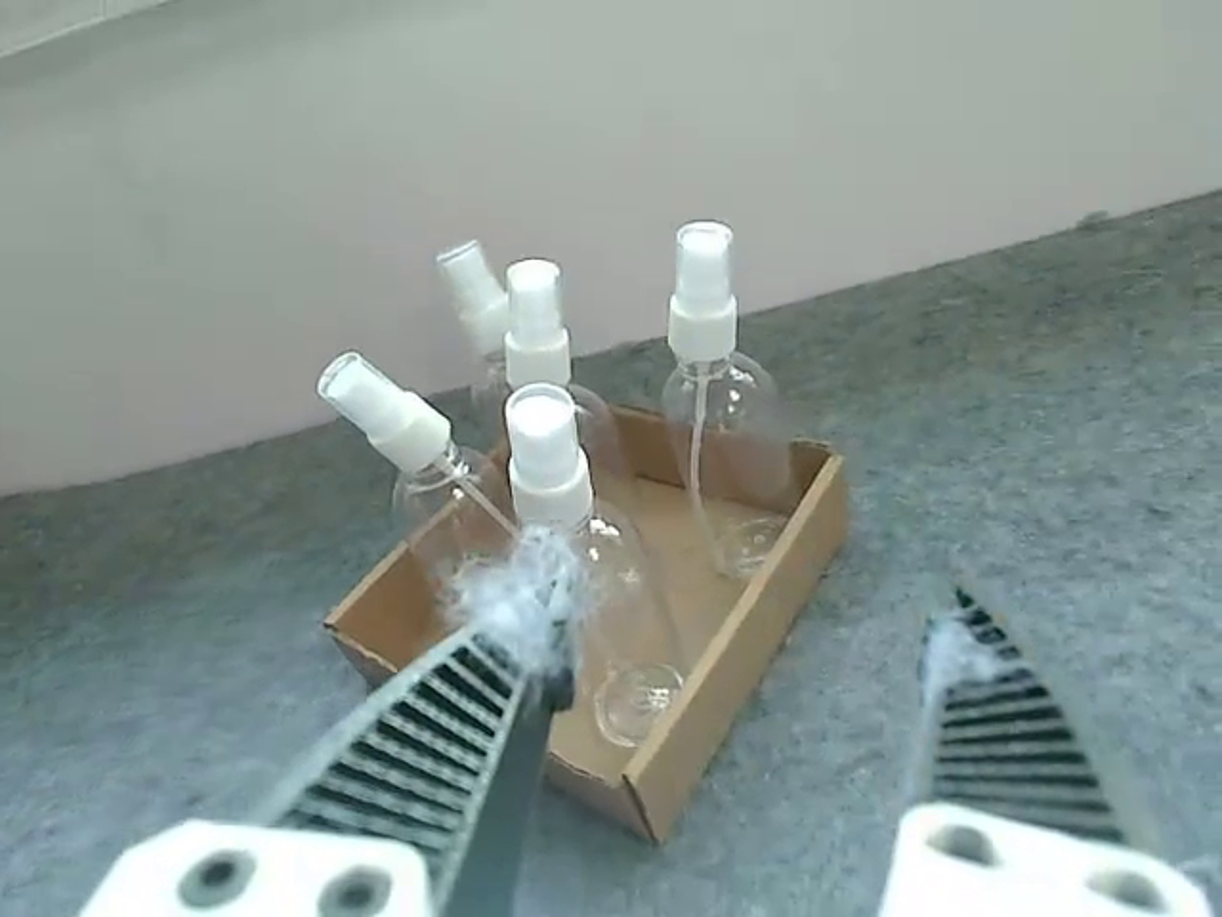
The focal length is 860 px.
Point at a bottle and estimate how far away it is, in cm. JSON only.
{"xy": [732, 434], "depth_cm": 30.6}
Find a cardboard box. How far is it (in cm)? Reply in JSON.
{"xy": [736, 621], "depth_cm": 28.0}
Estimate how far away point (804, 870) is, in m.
0.26
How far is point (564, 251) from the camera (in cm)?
47.2
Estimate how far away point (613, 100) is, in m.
0.42
